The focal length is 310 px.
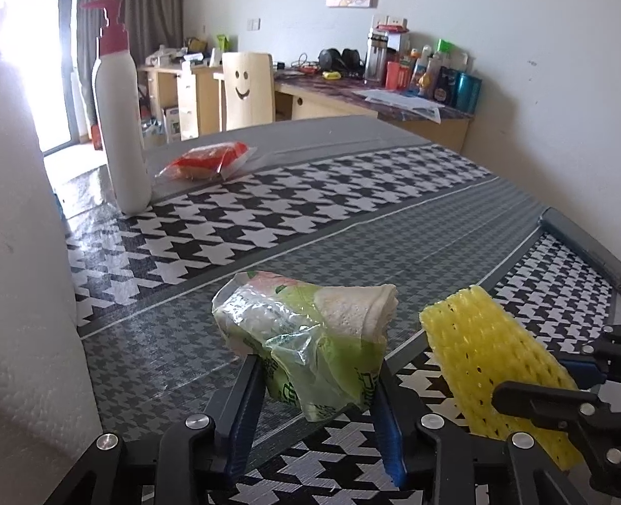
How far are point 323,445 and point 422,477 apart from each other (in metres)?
0.071

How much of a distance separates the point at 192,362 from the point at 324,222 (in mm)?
155

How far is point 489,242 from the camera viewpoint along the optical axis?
10.29 inches

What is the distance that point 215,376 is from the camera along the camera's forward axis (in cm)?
14.2

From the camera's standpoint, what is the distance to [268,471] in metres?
0.107

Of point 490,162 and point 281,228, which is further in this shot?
point 490,162

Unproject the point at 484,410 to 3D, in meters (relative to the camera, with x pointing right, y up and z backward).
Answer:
(0.083, -0.072, -0.116)

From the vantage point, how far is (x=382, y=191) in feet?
1.028

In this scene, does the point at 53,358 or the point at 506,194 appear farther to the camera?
the point at 506,194

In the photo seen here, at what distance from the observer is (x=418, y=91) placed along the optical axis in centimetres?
97.7

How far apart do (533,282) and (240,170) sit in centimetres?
30.9

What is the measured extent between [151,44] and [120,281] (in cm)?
363.3

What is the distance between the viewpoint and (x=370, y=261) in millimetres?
221

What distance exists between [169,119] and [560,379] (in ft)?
8.354

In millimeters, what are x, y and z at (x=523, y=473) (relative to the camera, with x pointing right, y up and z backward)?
(50, -50, -46)

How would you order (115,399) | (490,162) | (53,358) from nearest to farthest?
1. (53,358)
2. (115,399)
3. (490,162)

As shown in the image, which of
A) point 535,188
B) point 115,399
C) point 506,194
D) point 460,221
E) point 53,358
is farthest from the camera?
point 535,188

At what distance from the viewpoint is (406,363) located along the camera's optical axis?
6.13 inches

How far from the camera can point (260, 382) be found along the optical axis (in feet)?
0.330

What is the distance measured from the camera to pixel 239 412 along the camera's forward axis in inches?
3.16

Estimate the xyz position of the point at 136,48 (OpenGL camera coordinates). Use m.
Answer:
(-1.835, 2.238, -2.421)

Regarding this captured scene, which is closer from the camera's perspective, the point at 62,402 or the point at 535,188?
the point at 62,402

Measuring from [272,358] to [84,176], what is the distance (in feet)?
1.237
